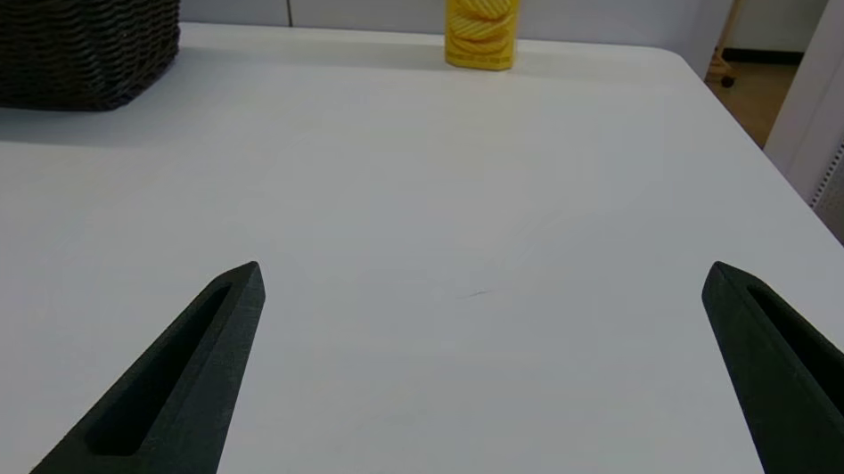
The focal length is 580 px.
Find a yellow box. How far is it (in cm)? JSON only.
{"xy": [484, 24], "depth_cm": 52.9}
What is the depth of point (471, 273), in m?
0.315
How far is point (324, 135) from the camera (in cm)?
43.6
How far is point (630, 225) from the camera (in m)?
0.359
